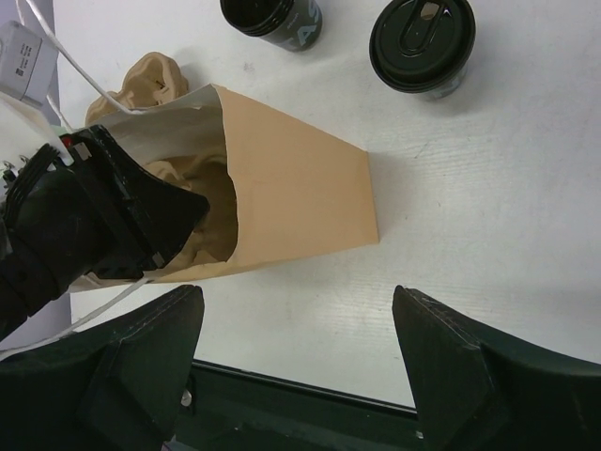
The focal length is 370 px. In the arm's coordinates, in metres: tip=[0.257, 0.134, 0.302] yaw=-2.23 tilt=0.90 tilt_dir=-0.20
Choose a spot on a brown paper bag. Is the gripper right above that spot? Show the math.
Brown paper bag: at (286, 187)
Where the gripper would land: (425, 219)
Error right in the image ≈ -0.067 m
Error up in the image ≈ 0.034 m
Image right, in the arm's axes = (cos(yaw), sin(yaw)) = (cos(-2.23), sin(-2.23)) = (-0.612, -0.790)
Image up, in the arm's axes = (-sin(yaw), cos(yaw)) = (0.790, -0.612)
Move = error right × image right + error up × image up = -0.067 × (-0.612, -0.790) + 0.034 × (0.790, -0.612) = (0.068, 0.032) m
Goal = tip + move = (0.257, 0.134) + (0.068, 0.032) = (0.325, 0.166) m
Length of the move = √(0.068² + 0.032²) = 0.075 m
Lined up (within 0.02 m)? 0.075 ≥ 0.02, so no
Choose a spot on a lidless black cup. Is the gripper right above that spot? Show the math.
Lidless black cup: at (291, 23)
Where the gripper would land: (425, 219)
Error right in the image ≈ -0.135 m
Error up in the image ≈ 0.214 m
Image right, in the arm's axes = (cos(yaw), sin(yaw)) = (cos(-2.23), sin(-2.23)) = (-0.612, -0.790)
Image up, in the arm's axes = (-sin(yaw), cos(yaw)) = (0.790, -0.612)
Move = error right × image right + error up × image up = -0.135 × (-0.612, -0.790) + 0.214 × (0.790, -0.612) = (0.252, -0.024) m
Goal = tip + move = (0.257, 0.134) + (0.252, -0.024) = (0.509, 0.110) m
Length of the move = √(0.252² + (-0.024)²) = 0.253 m
Lined up (within 0.02 m)? 0.253 ≥ 0.02, so no
